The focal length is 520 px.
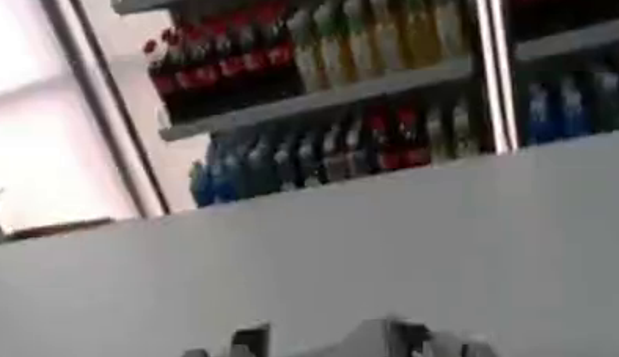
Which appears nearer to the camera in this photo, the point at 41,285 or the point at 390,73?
the point at 41,285

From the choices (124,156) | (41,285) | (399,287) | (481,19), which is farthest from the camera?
(124,156)

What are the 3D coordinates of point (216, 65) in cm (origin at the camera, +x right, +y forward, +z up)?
(-25.2, 144.3, 30.2)

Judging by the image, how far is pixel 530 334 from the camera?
0.326m

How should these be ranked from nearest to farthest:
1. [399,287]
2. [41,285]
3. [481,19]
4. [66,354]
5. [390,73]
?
[399,287], [66,354], [41,285], [481,19], [390,73]

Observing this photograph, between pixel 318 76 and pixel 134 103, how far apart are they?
1.155 m

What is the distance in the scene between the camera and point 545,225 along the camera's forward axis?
431 mm

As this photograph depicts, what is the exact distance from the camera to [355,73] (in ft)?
4.476

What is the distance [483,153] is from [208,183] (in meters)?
0.803

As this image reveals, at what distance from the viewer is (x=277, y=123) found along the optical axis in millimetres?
1669

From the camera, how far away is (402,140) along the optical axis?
1.422 meters

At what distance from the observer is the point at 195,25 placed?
1.550m

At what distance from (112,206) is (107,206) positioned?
1.03 inches

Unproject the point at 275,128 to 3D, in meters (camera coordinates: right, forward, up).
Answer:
(-0.106, 1.670, 0.155)

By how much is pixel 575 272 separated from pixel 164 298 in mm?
370

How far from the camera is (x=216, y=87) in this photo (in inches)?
58.18

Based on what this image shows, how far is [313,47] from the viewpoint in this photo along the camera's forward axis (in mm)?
1359

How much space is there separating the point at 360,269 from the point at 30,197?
8.774 ft

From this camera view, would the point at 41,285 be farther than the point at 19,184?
No

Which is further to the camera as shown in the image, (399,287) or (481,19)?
(481,19)

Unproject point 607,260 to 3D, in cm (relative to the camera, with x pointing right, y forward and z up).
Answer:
(21.7, 36.9, -5.9)

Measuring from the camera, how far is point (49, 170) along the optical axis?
2577 mm

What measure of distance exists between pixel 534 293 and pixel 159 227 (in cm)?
48.3
